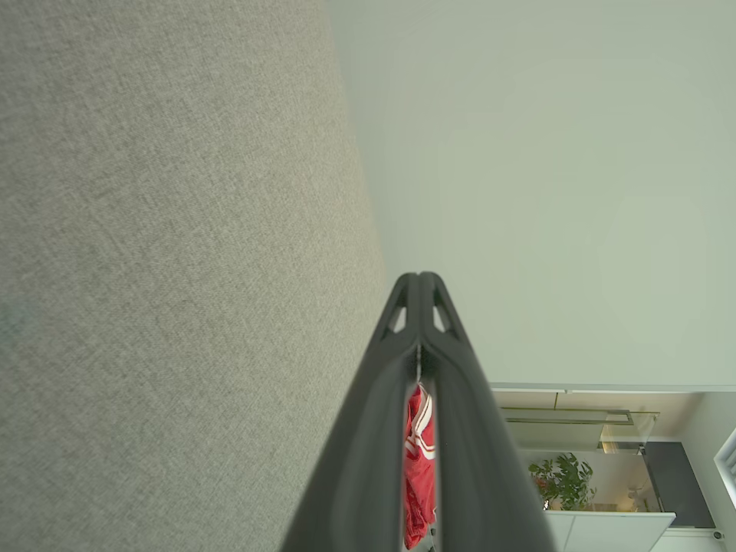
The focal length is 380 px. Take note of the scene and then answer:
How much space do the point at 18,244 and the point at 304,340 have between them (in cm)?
16.2

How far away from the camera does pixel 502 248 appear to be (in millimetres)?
747

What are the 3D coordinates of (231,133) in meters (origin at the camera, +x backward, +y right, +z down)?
(-0.190, -0.067, -0.072)

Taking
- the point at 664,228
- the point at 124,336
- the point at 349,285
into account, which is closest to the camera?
the point at 124,336

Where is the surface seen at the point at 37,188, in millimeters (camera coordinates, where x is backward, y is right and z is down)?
(-116, -98, -26)

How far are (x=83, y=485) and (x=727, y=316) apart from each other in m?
0.999

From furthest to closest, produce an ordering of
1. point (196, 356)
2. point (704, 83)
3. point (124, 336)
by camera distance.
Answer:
point (704, 83) > point (196, 356) > point (124, 336)

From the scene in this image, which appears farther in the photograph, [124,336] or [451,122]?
[451,122]

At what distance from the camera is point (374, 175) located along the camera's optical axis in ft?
2.329

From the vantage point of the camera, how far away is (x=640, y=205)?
0.612 m

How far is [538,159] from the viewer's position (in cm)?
62.8

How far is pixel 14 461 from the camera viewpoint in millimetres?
119

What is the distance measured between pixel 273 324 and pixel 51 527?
0.120 meters

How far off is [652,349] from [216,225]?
3.095 ft

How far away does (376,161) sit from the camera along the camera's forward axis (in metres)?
0.696

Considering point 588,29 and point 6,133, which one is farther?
point 588,29

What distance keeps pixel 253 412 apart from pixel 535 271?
0.693m

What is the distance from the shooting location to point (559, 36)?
1.696ft

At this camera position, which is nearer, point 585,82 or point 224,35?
point 224,35

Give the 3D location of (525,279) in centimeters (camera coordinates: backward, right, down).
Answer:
(-77.3, 34.3, 0.6)

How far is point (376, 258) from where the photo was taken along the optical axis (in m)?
0.417

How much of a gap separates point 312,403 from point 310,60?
24.7 cm

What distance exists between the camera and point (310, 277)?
0.860 ft
